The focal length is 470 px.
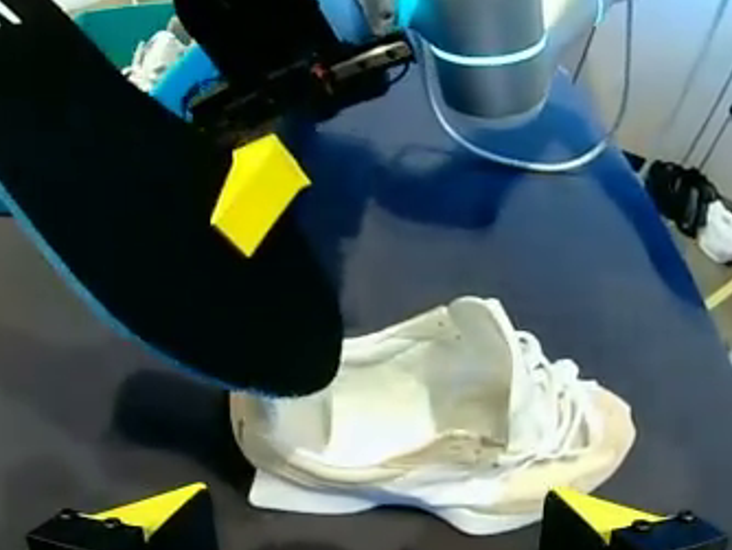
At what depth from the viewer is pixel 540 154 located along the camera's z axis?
2.100 feet

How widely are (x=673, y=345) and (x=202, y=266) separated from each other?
1.586ft

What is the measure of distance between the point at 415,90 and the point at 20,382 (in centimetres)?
68.2

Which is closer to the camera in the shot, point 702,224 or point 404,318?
point 404,318

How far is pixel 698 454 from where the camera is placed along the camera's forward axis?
13.14 inches

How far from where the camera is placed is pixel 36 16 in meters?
0.096

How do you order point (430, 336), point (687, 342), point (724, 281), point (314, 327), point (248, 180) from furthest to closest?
point (724, 281), point (687, 342), point (430, 336), point (314, 327), point (248, 180)

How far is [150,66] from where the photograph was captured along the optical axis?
1.597 feet

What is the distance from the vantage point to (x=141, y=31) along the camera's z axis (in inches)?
24.39

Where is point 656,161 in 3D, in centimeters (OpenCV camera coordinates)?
(154.1, -64.8, 208.5)

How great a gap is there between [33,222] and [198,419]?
10.14 inches

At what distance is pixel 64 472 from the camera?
270 mm

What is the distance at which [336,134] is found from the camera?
0.597 meters

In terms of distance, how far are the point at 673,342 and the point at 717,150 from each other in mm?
2375

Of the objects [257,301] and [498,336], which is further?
[498,336]

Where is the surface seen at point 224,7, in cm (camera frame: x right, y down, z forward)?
(-6.9, -13.1, 19.1)

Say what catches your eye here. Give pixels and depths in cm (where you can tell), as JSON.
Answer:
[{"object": "shoe", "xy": [432, 417]}, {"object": "insole", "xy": [55, 143], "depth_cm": 10.1}]

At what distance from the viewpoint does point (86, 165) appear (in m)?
0.109
